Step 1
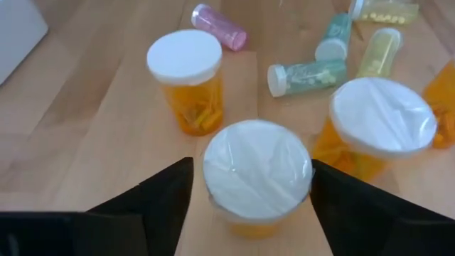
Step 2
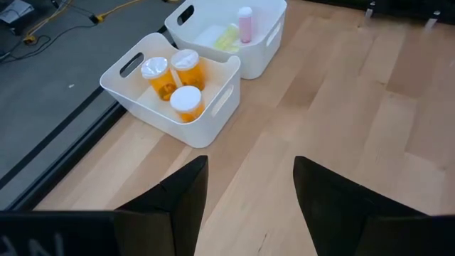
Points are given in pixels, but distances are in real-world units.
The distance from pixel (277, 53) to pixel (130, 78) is 0.28 m.
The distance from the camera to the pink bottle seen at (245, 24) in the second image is 0.44 m.
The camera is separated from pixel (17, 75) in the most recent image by 2.12 m.
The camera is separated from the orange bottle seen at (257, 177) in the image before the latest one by 0.09 m.
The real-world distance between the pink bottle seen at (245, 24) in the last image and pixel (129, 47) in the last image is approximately 2.00 m.
